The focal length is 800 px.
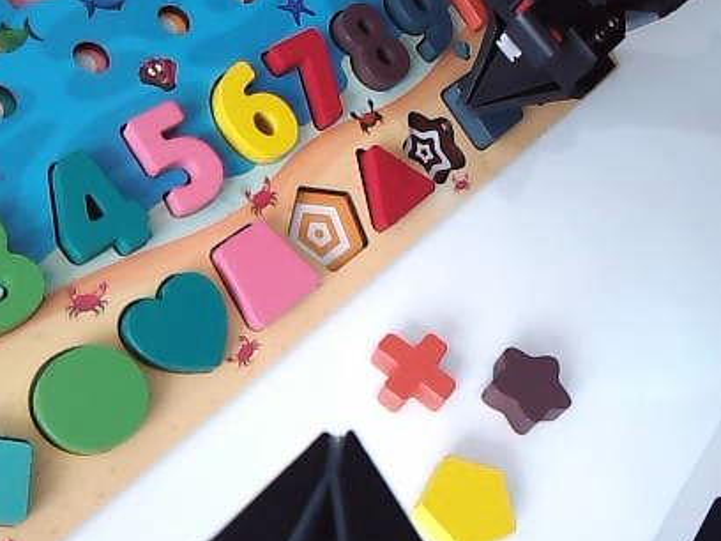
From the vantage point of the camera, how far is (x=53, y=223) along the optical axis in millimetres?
310

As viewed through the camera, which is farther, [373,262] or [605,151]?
[605,151]

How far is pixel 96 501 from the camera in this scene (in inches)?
10.94

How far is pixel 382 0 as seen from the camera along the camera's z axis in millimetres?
410

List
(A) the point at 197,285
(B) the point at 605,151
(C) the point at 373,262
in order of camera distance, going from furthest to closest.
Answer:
(B) the point at 605,151 → (C) the point at 373,262 → (A) the point at 197,285

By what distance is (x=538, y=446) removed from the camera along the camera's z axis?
1.105 ft

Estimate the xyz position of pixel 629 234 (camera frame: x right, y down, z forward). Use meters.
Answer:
(0.139, -0.019, 0.412)

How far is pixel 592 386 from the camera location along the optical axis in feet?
1.181

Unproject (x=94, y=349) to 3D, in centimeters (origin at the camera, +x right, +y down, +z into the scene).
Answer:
(-9.6, 2.8, 29.0)

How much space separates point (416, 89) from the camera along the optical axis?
0.403 meters

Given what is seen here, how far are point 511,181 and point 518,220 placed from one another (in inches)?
0.92

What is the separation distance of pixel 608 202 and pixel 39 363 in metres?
0.284

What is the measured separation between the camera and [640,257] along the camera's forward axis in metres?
0.407

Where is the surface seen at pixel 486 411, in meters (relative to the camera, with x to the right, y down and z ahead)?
(0.054, 0.060, 0.338)

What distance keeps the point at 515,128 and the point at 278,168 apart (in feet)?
0.449

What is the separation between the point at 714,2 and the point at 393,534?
0.545 metres

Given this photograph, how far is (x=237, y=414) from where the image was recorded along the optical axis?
0.307 m

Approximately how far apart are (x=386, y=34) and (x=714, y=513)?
0.274 meters

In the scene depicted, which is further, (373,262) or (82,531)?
(373,262)

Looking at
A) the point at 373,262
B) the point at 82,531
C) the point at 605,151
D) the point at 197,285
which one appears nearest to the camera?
the point at 82,531

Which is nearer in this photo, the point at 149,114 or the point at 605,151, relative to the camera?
the point at 149,114

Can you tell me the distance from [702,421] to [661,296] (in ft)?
0.216

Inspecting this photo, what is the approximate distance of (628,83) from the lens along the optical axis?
1.538 ft
